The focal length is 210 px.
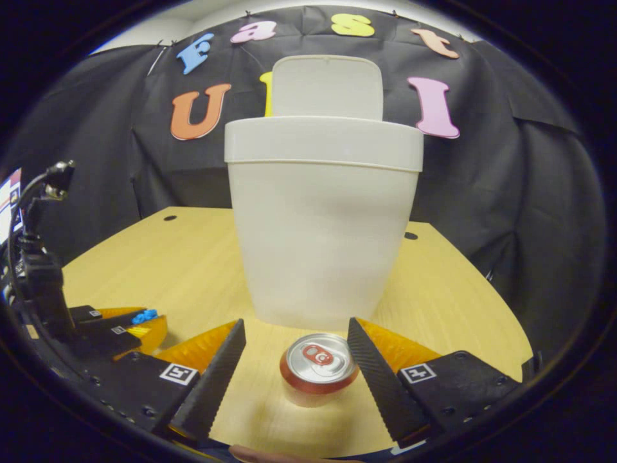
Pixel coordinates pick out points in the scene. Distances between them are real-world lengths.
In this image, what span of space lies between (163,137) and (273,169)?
93.3cm

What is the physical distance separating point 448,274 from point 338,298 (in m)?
0.326

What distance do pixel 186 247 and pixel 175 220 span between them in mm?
281

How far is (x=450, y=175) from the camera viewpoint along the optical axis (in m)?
0.582

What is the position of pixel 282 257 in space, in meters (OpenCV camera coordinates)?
(-0.028, 0.031, 0.216)

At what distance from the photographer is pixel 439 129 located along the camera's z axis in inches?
20.10

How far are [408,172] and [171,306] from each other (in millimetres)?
393

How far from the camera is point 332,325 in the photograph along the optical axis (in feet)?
0.846

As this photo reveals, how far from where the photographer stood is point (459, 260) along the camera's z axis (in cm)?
43.5

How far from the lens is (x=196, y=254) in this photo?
436mm

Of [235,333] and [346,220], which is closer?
[235,333]

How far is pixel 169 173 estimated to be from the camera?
75.5cm

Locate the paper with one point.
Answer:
(144, 316)

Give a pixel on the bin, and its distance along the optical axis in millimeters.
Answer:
(324, 218), 189 millimeters

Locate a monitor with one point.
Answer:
(3,199)

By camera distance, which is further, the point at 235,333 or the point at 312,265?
the point at 312,265

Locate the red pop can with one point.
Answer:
(320, 363)

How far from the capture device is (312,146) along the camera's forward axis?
6.32 inches

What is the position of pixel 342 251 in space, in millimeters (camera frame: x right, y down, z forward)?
(34, 23, 202)

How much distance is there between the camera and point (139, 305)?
0.820ft

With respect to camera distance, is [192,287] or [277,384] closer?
[277,384]
